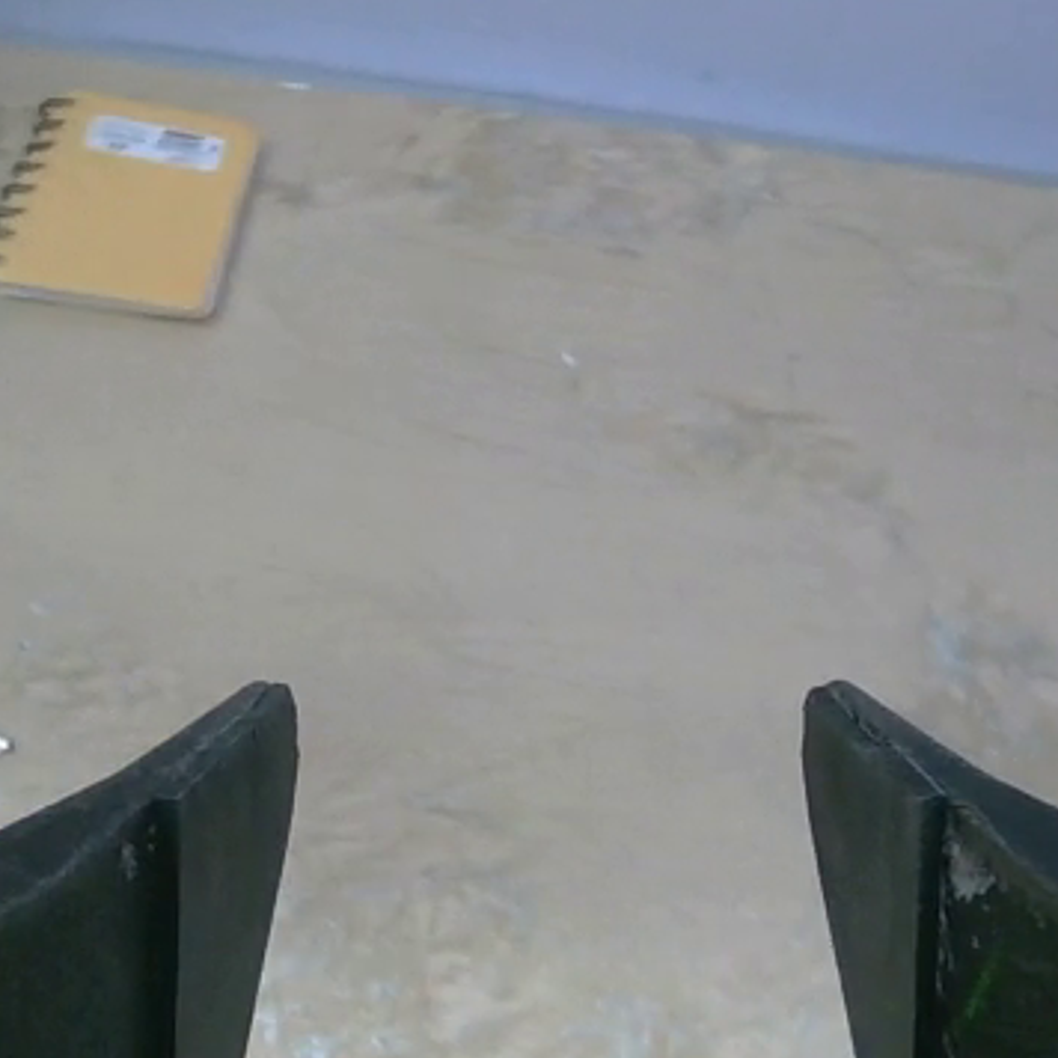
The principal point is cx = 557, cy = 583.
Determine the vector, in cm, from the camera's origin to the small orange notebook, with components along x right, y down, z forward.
[-16.6, -14.0, 43.6]
